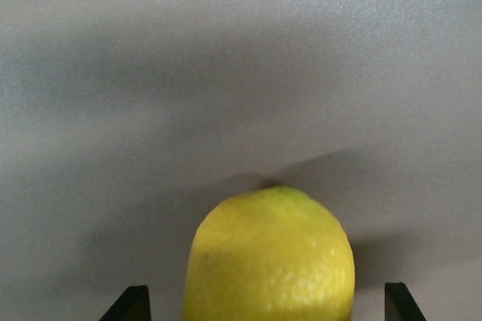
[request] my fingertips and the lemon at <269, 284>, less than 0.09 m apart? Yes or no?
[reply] yes
